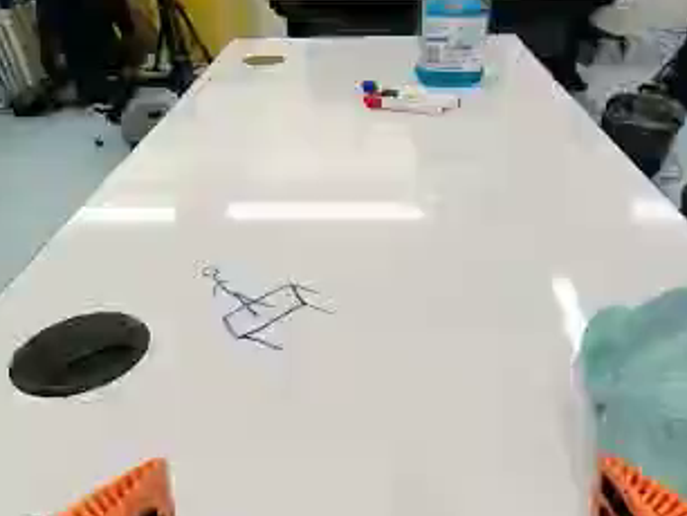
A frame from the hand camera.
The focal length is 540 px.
What's the depth to pixel <364, 326>? (in millimetres)
=> 384 mm
Depth to pixel <337, 14>, please. (in millimetres)
=> 1944 mm
Find the depth of pixel <304, 261>. (in millimetres)
=> 467 mm
Which of pixel <70, 229> or pixel <124, 124> is the shorter distance from the camera?
=> pixel <70, 229>
Compute the depth of pixel <380, 301> in camera coordinates. (in millimetres)
=> 411 mm
Length of the straight line joining pixel <70, 229> and pixel <337, 14>? (in millimetres)
=> 1626 mm
Tell me if pixel <501, 19> is beyond 5000 mm from the camera. Yes or no?
=> no
